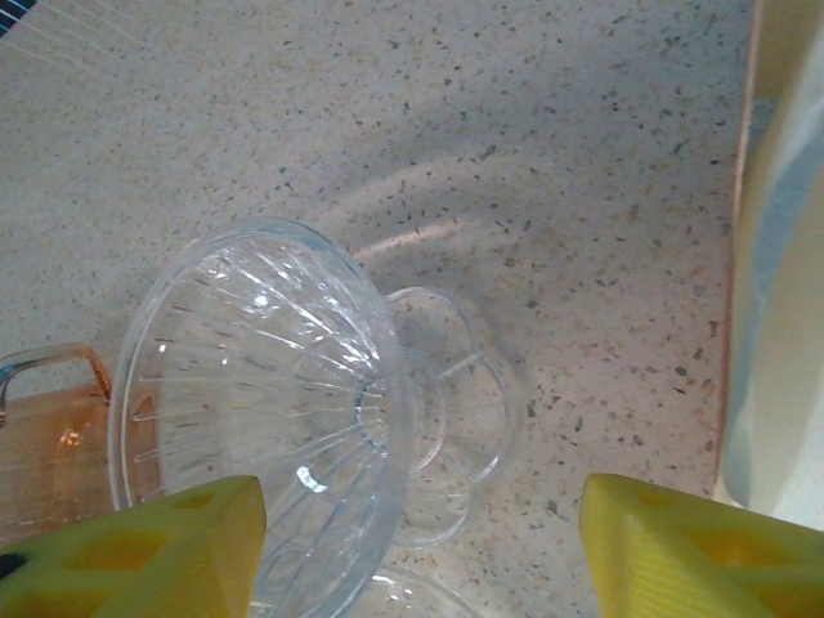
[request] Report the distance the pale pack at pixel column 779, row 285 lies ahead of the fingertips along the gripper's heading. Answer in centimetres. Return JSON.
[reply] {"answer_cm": 6.1}
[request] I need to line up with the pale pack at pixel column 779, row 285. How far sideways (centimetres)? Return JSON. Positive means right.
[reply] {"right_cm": 10.1}
